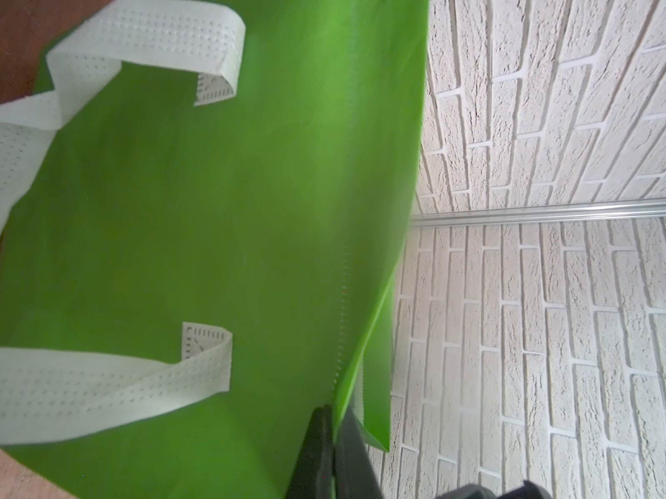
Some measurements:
1. Is pixel (412, 480) or pixel (267, 215) the nearer one?
Pixel (267, 215)
2. For the log: distance between pixel (412, 480) and pixel (174, 285) (centimetres)?
Around 83.1 centimetres
3. Is the gap between the camera and pixel (174, 285) smaller than 20 centimetres? Answer yes or no.
Yes
4. How much farther than pixel (294, 143) is pixel (473, 350) from the camera (centimetres)?
Around 63.4 centimetres
